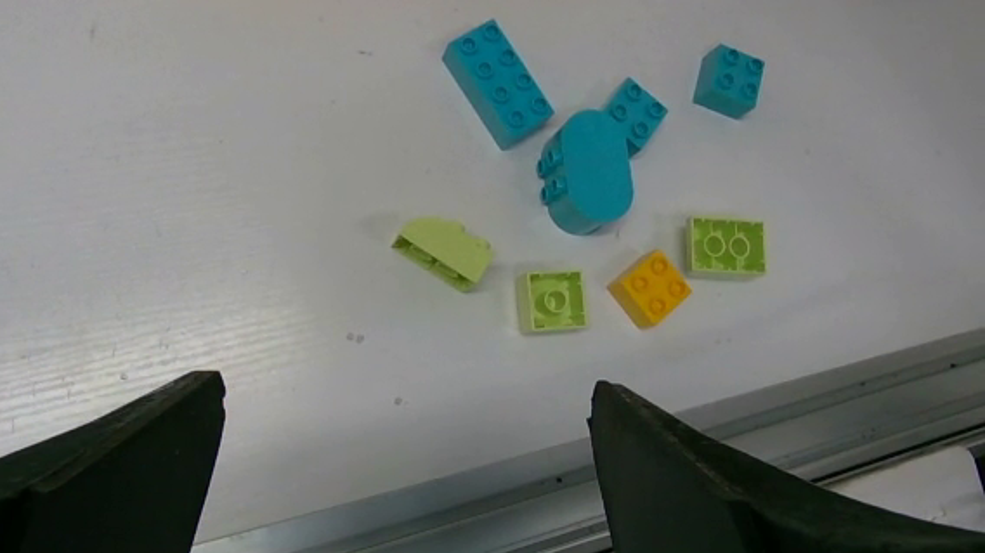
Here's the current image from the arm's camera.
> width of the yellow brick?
3.7 centimetres
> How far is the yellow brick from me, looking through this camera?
Roughly 37.9 centimetres.
